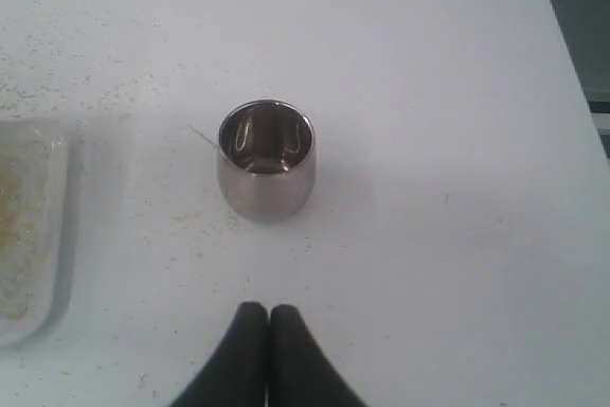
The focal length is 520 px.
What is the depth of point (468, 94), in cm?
48.2
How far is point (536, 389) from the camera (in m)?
0.35
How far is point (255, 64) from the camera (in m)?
0.51
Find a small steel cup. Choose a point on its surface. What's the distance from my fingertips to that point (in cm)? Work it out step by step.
Where the fingertips would meet: pixel (267, 346), depth ≈ 12.0 cm
Small steel cup: pixel (267, 138), depth ≈ 40.5 cm
Forward = object depth - fingertip depth = 40.5 - 12.0 = 28.5 cm
Right of the fingertips ≈ -0.1 cm
Down from the fingertips ≈ -8.6 cm
Straight-line distance = √(forward² + right² + down²) = √(28.5² + (-0.1)² + (-8.6)²) = 29.8 cm
